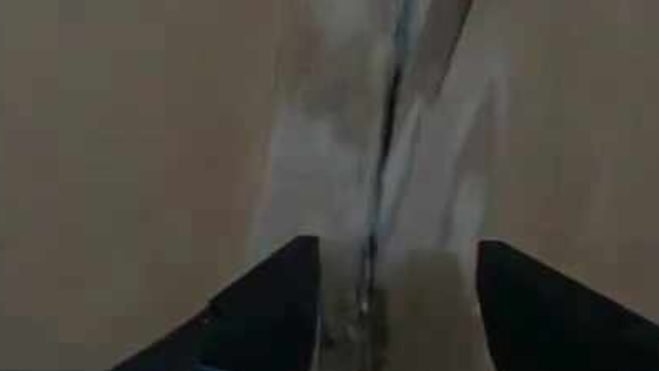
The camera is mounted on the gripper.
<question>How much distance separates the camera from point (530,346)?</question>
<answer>roughly 8.2 centimetres</answer>
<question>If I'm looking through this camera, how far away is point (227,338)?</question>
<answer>roughly 6.6 centimetres</answer>
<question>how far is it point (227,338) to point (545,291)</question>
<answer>roughly 4.6 centimetres</answer>
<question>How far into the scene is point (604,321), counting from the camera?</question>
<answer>roughly 6.9 centimetres</answer>
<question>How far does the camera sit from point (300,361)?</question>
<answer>roughly 8.6 centimetres</answer>
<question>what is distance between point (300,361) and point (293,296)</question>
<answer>roughly 1.2 centimetres</answer>
